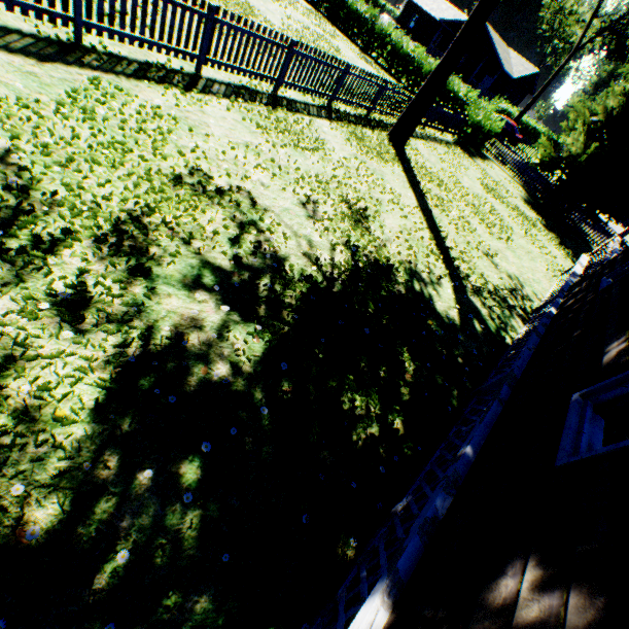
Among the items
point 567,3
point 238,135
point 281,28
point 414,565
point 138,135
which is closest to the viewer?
point 414,565

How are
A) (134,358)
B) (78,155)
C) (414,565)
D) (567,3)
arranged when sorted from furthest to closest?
1. (567,3)
2. (78,155)
3. (134,358)
4. (414,565)

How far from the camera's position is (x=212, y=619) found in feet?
7.89

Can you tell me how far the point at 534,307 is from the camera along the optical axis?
30.4 ft

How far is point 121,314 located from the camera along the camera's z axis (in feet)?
11.3

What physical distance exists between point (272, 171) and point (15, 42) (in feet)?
14.7

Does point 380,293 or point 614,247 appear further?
point 614,247

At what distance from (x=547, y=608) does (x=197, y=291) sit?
12.9 feet

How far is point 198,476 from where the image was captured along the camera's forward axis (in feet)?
9.52

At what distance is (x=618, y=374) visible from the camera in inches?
105

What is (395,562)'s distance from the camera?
2.21m

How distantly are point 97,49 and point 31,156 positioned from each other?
395 centimetres

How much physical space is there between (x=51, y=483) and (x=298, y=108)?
1059cm

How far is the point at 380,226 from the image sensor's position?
300 inches

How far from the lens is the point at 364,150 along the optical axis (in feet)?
34.5

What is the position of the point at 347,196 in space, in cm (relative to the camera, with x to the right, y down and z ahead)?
(77, -276, 765)

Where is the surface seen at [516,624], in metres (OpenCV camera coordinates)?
(0.84, 1.29, 1.38)

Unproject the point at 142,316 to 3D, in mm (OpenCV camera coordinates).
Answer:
(-1851, 19, 3546)

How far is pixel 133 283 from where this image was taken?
12.1 feet

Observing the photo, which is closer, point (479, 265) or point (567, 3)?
point (479, 265)

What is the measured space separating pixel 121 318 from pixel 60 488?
1.59 metres

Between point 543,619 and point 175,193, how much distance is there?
5.66 meters
